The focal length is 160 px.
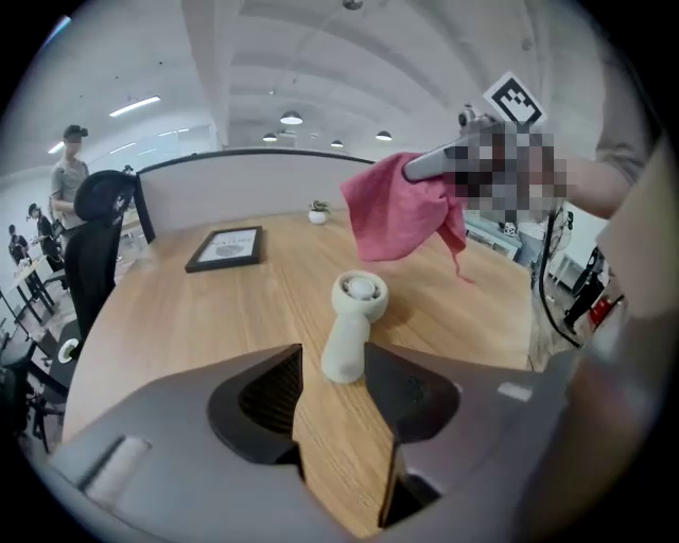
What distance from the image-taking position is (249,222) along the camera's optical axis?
0.52m

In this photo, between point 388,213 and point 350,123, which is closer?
point 388,213

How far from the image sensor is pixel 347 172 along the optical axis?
688mm

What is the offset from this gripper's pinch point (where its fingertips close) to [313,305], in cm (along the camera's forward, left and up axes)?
(11.5, 4.2, 0.0)

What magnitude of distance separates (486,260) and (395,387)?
591 millimetres

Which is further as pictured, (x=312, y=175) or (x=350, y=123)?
(x=350, y=123)

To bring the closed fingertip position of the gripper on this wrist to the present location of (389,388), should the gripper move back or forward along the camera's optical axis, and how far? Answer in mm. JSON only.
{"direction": "back", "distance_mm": 41}

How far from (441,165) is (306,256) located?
0.29 meters

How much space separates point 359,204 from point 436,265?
0.27 meters

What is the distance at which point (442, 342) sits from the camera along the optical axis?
0.589ft

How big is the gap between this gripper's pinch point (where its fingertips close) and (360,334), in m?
0.04

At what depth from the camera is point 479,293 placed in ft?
0.89

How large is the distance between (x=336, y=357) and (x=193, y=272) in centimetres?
32.0

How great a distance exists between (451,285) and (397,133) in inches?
244.28

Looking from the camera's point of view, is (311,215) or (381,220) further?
(311,215)

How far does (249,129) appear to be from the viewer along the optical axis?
382.4cm

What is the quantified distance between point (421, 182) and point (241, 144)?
21.172 feet

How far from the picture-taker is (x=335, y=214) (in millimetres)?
663

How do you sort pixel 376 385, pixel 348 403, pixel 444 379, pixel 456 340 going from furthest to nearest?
pixel 456 340, pixel 348 403, pixel 376 385, pixel 444 379

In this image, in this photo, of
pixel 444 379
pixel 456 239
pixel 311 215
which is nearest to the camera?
pixel 444 379

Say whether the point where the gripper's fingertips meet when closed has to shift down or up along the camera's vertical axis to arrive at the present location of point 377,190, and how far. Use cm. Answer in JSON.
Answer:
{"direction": "up", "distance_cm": 15.9}

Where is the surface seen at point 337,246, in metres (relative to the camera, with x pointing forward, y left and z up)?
(0.397, -0.002, 0.057)

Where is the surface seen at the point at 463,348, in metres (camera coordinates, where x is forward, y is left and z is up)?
(0.169, -0.169, -0.107)

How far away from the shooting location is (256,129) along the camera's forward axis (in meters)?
3.91

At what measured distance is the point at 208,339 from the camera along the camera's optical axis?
15.6 cm

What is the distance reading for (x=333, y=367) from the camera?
0.13 metres

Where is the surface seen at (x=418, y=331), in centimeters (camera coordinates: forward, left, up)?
(19.5, -11.1, -8.5)
